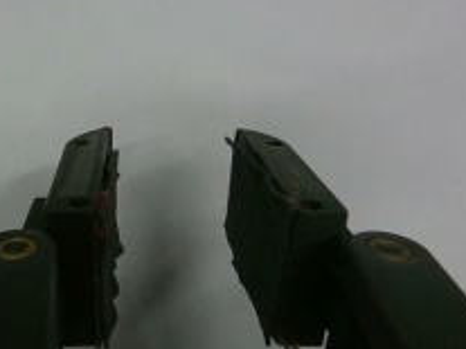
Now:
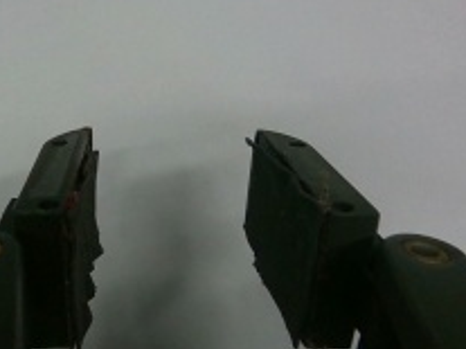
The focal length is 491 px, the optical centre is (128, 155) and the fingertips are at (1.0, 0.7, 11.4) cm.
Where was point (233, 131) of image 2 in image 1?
[219, 124]
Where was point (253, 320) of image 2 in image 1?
[236, 319]
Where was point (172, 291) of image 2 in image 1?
[160, 291]
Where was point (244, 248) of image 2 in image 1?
[225, 247]
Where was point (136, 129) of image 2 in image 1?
[127, 124]
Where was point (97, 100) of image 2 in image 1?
[89, 93]
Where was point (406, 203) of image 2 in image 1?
[380, 195]
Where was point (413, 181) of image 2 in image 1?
[386, 172]
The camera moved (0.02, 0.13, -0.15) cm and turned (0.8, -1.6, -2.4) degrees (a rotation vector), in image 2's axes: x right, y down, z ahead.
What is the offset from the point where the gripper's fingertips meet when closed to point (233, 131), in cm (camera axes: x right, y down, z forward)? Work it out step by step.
Match in image 1: (219, 124)
Lens distortion: small
Without the rotation = (219, 124) rotated by (-0.8, 1.6, 2.4) degrees = (234, 135)
Disparity in y = 135 - 131 = 4 px, too small to triangulate
Depth ≈ 14.4 cm
Right of the camera = (x - centre x) × depth / focal length = (233 - 128) × 14.4 / 491 = 3.1 cm
Down from the camera = (y - centre y) × depth / focal length = (131 - 155) × 14.4 / 491 = -0.7 cm
From the fingertips = (right, down, depth) - fingertips = (3.1, -0.7, 14.4) - (1.0, 0.7, 11.4) = (2.1, -1.4, 3.0) cm
Is that point where the fingertips would close? no
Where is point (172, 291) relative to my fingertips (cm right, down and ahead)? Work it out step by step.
Match in image 1: (160, 291)
Lens distortion: small
Without the rotation = (160, 291) rotated by (-0.8, 1.6, 2.4) degrees = (168, 300)
Disparity in y = 300 - 291 = 9 px, too small to triangulate
Depth ≈ 12.4 cm
Right of the camera = (x - centre x) × depth / focal length = (172 - 128) × 12.4 / 491 = 1.1 cm
Down from the camera = (y - centre y) × depth / focal length = (291 - 155) × 12.4 / 491 = 3.4 cm
From the fingertips = (right, down, depth) - fingertips = (1.1, 3.4, 12.4) - (1.0, 0.7, 11.4) = (0.1, 2.7, 1.0) cm
Is that point where the fingertips would close? no
